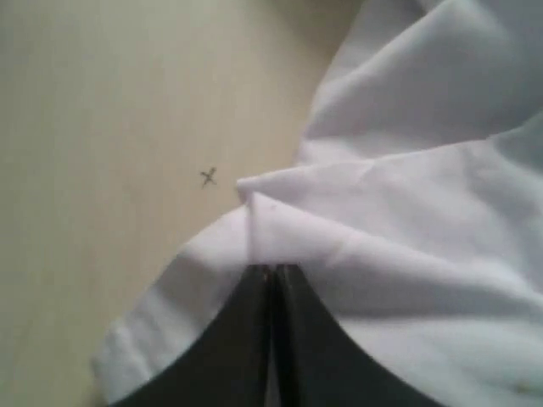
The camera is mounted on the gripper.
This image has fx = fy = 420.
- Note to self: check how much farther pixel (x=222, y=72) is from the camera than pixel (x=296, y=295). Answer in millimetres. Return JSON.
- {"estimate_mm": 88}
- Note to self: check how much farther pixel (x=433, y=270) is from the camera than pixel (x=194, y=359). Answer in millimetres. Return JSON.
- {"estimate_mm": 55}
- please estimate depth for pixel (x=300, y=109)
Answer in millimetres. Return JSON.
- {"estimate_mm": 173}
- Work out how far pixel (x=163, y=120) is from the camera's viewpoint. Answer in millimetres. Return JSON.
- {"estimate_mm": 181}
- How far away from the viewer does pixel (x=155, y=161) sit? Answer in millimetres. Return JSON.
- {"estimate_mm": 177}
